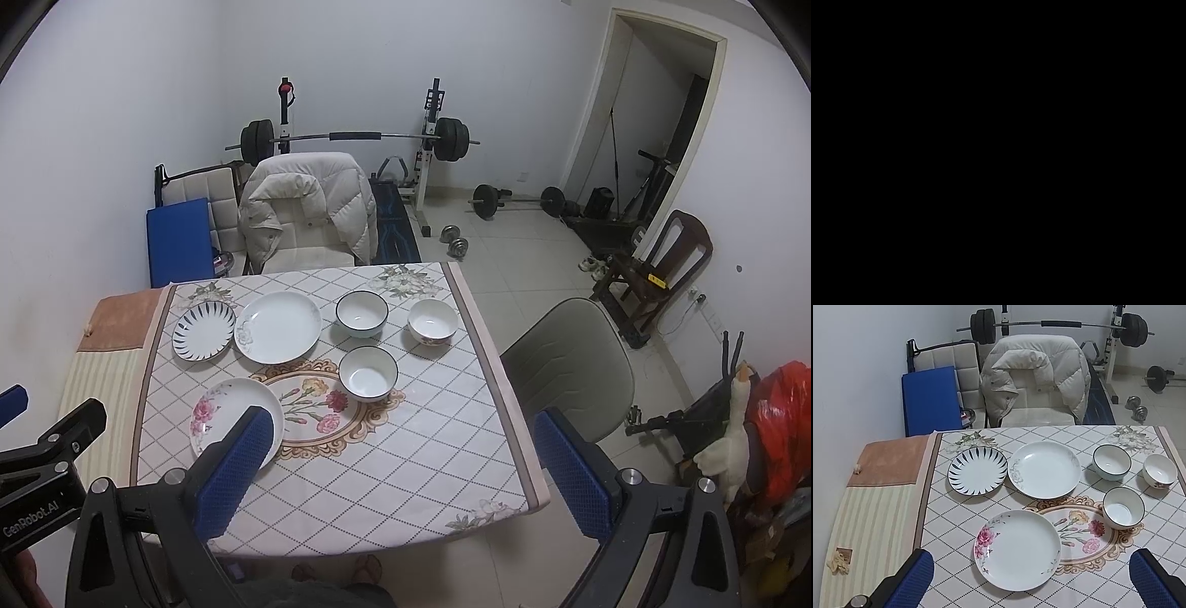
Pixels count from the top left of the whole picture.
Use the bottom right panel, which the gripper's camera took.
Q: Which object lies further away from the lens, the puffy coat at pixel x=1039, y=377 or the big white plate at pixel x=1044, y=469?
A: the puffy coat
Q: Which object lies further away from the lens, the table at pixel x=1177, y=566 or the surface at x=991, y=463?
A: the surface at x=991, y=463
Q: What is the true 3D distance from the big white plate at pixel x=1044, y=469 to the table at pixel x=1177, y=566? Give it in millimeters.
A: around 457 mm
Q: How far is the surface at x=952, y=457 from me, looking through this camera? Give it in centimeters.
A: around 74.8 cm
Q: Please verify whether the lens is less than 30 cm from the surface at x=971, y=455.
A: no
